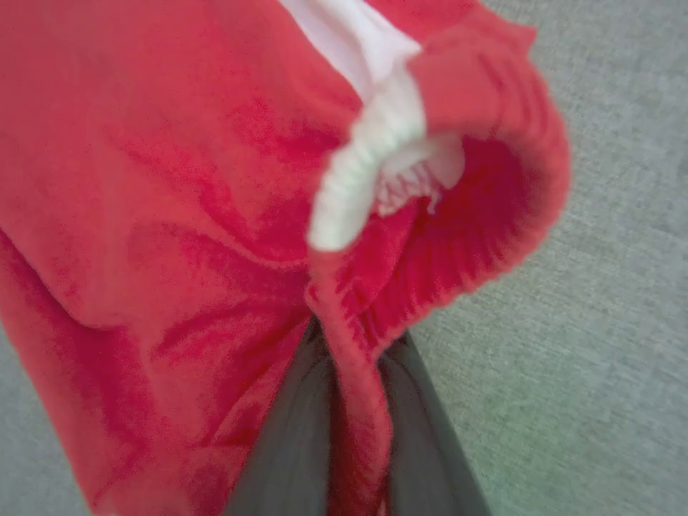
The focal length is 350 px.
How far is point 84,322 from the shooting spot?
10.9 centimetres

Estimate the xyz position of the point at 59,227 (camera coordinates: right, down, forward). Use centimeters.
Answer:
(-9.1, -1.0, 11.1)

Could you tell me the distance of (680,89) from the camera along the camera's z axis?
0.089 meters

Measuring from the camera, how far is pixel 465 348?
95mm

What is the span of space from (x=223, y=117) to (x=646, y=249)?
119 mm

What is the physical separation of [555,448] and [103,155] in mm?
155

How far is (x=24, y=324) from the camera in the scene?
11.0 cm

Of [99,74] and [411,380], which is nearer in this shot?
[411,380]

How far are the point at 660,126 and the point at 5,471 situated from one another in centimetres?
24.3

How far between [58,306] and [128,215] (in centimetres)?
3.9

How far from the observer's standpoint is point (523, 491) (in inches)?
3.62

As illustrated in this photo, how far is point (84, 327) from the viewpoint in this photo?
4.34 inches

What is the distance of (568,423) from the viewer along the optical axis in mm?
90

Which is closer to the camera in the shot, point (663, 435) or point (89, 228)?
point (663, 435)

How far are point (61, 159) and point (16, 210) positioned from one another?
2.2 cm

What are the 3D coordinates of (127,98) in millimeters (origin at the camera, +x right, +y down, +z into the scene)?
(-67, -49, 107)

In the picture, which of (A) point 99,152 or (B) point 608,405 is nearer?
(B) point 608,405

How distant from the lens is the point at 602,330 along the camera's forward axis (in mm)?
89

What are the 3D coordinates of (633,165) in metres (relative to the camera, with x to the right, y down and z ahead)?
(0.075, -0.024, 0.090)

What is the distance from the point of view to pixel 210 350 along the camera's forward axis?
0.102 meters
